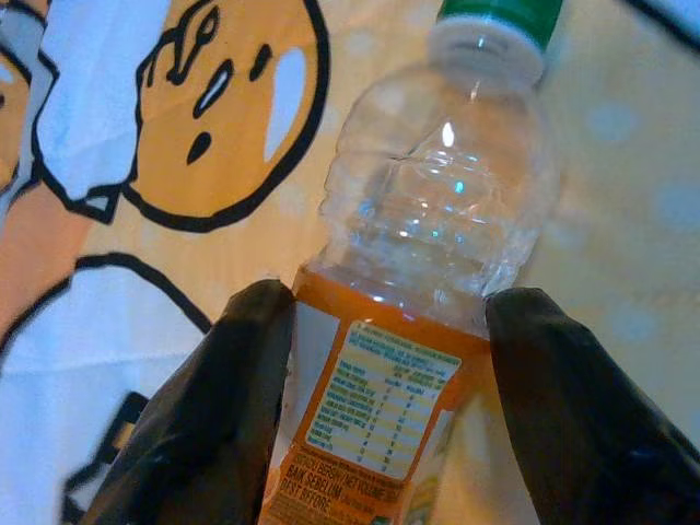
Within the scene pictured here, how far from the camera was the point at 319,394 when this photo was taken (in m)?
0.10

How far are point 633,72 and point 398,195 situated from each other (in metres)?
0.06

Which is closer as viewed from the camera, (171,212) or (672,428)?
(672,428)

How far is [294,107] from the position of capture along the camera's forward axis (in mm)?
152

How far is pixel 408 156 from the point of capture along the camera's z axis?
0.12m

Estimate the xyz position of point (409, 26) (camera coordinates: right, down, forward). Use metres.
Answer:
(0.017, -0.071, 0.132)

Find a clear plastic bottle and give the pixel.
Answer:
(436,208)

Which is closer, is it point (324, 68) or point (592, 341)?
point (592, 341)

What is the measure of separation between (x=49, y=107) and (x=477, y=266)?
0.24m

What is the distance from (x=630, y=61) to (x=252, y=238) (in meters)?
0.12

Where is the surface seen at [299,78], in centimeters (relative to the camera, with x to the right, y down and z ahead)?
(-1.8, -6.5, 15.4)

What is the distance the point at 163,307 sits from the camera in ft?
0.53

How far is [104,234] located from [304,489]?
5.58 inches

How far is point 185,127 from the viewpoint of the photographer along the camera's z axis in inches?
6.95

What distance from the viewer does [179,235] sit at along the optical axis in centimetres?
16.5

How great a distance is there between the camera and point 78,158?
20.8 centimetres

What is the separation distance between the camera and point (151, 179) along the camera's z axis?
0.18m

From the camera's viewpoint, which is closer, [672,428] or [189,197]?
[672,428]
